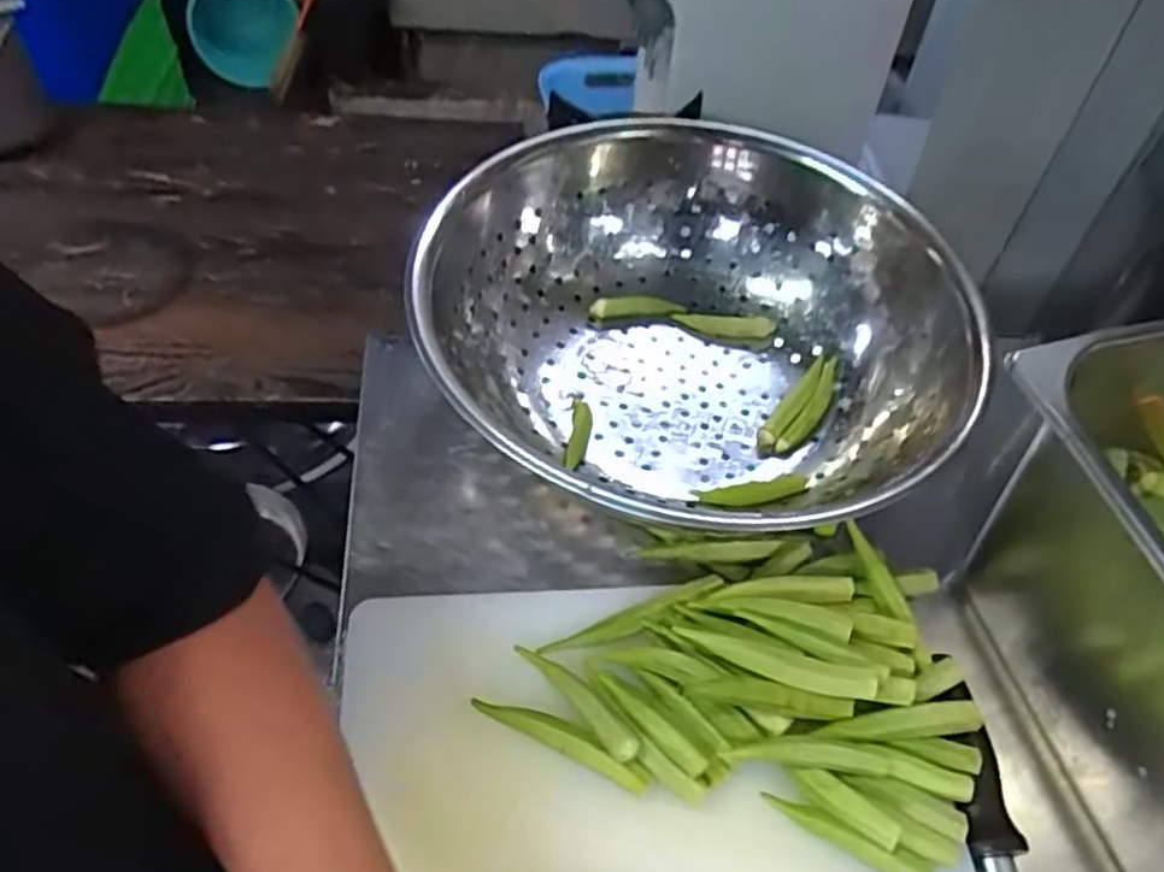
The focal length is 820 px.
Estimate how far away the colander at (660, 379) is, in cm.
61.0
